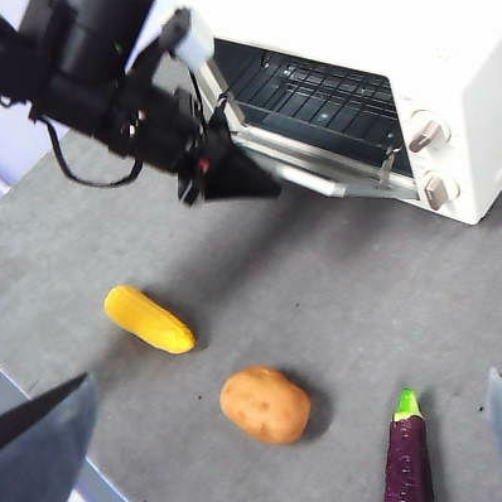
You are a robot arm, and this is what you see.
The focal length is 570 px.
**If y counts upward from the bottom of the image, does max(y of the oven at pixel 416,80, y of the eggplant at pixel 413,500) equal the y of the oven at pixel 416,80?**
yes

**To approach the eggplant at pixel 413,500 from its side facing toward the gripper, should you come in from the left or right, in the camera's view?**
left

**Moving the oven at pixel 416,80 away from the photo's centre by pushing: which side is the pusher on, right or left?**
left

**If the image were displayed upside down on a monitor, which of the oven at pixel 416,80 or the eggplant at pixel 413,500 would a viewer see further down the screen?**
the oven

**If the gripper sweeps from the far right of the camera view to the far left, does it pass the oven at pixel 416,80 before or after passing its current position?**
before

